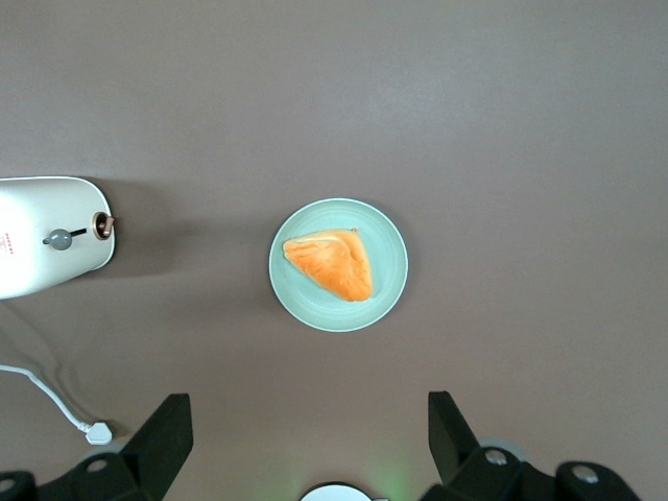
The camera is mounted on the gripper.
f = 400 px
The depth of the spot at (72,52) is 538 millimetres.
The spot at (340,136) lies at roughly 559 millimetres from the camera.
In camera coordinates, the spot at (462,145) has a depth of 560 millimetres.
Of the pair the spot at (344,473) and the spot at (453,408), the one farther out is the spot at (344,473).
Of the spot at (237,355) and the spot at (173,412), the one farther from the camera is the spot at (237,355).
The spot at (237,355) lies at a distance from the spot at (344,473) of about 280 millimetres.
